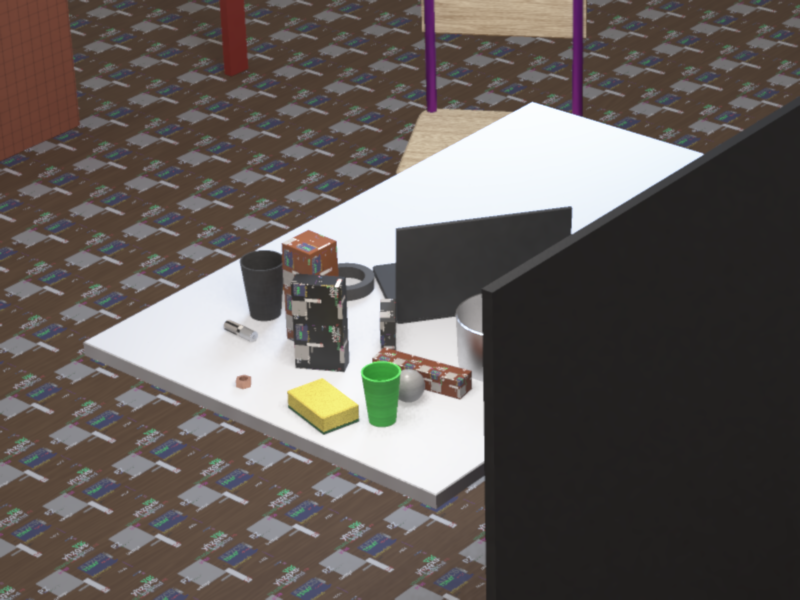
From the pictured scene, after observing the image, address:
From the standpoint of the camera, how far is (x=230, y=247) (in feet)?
21.495

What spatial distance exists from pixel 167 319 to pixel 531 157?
0.958m

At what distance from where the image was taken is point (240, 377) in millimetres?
4132

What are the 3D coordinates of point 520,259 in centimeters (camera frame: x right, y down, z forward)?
(21.7, -7.3, 428.4)

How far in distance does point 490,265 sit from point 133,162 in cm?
296.1

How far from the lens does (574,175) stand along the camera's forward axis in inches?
190.42

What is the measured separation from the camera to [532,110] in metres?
5.128

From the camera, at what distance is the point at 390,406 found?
3976mm

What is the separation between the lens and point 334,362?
163.61 inches

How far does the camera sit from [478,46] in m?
7.771

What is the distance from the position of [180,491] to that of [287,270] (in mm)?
1400

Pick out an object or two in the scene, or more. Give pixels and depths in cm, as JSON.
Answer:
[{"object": "cup", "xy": [263, 283], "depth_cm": 428.6}, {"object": "laptop", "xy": [463, 258], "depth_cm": 425.4}]

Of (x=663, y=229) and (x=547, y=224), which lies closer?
(x=663, y=229)

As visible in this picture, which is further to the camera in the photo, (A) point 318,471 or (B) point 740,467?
(A) point 318,471

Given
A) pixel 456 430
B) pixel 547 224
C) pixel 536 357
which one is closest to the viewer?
pixel 536 357

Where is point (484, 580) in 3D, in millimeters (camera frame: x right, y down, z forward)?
(182, 604, 5127)

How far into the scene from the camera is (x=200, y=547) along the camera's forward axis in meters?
5.269

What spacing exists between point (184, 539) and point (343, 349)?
130.0cm
